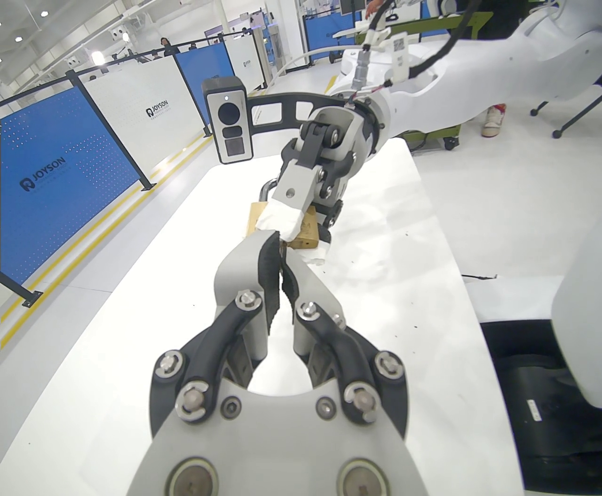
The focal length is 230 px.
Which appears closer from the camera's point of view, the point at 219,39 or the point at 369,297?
the point at 369,297

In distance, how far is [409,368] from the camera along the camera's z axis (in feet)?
0.756

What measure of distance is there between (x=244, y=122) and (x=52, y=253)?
2314 millimetres

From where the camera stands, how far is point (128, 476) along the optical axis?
21.2cm

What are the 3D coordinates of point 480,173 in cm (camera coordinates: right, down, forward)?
(122.7, -48.6, 134.0)

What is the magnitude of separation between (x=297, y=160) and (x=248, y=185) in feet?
1.577

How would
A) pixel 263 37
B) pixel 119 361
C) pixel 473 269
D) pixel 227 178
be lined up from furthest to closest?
pixel 263 37 > pixel 473 269 > pixel 227 178 > pixel 119 361

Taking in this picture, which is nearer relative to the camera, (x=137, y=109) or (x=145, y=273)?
(x=145, y=273)

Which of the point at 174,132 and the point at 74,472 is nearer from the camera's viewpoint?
the point at 74,472

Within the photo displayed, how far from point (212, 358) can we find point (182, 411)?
15mm

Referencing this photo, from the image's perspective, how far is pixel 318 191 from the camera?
0.144 metres

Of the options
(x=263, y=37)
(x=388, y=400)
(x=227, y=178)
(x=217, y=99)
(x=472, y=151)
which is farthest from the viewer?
(x=263, y=37)

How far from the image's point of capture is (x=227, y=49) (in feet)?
11.649

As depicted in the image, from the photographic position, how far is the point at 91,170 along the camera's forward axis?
6.214ft

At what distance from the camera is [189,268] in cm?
42.5

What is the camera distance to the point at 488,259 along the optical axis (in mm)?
937

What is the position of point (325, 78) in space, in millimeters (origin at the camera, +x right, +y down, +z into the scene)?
(745, -3151, 3993)

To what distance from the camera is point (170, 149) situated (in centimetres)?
270.1

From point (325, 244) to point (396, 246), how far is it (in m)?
0.245

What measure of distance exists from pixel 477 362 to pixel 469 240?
1.069m

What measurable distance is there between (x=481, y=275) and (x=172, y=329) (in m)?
1.141

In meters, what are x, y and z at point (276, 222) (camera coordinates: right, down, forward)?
(-0.005, -0.016, 0.128)

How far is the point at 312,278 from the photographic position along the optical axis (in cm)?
10.7
